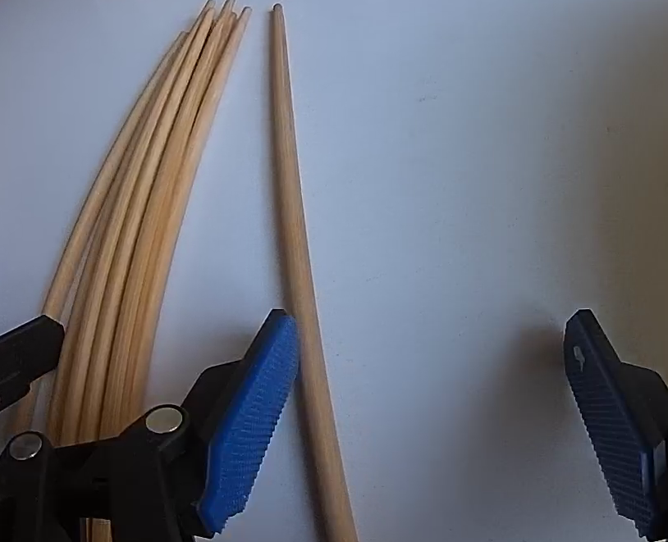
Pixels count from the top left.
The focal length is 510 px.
[request] How far away from the viewer does the spot at pixel column 158, row 41 sit? Reply in plain English.
[reply] Seen from the camera, the spot at pixel column 158, row 41 lies at a depth of 0.225 m.
[request] Which is farther from the spot the photo was taken from, the spot at pixel column 537, row 358 or the white tabletop at column 511, row 56? Reply in plain English.
[reply] Out of the spot at pixel column 537, row 358 and the white tabletop at column 511, row 56, the one further from the camera is the white tabletop at column 511, row 56.
[request] Which one is closer to the lens, the spot at pixel column 256, row 456 or the spot at pixel column 147, row 134, in this image? Reply in plain English.
[reply] Of the spot at pixel column 256, row 456 and the spot at pixel column 147, row 134, the shallower in depth is the spot at pixel column 256, row 456.
[request] What distance separates the spot at pixel column 64, row 235 from the camera? Reply in plain English.
[reply] The z-distance from the camera to the spot at pixel column 64, row 235 is 0.178 m.
[request] Need depth of the spot at pixel column 381, row 433 from the camera. Reply in plain English.
[reply] Measured from the camera, the spot at pixel column 381, row 433 is 0.121 m away.
[request] Camera-to-spot at pixel column 473, row 297 range? Reply in plain English.
[reply] The distance between the lens and the spot at pixel column 473, row 297 is 0.131 m.
[request] The white tabletop at column 511, row 56 and the spot at pixel column 256, row 456: distance? Reply in plain English.
[reply] The white tabletop at column 511, row 56 and the spot at pixel column 256, row 456 are 0.160 m apart.
[request] How far are the spot at pixel column 473, row 297 and the spot at pixel column 537, row 358 from each other? Reply in plain English.
[reply] In the real scene, the spot at pixel column 473, row 297 and the spot at pixel column 537, row 358 are separated by 0.024 m, point to point.
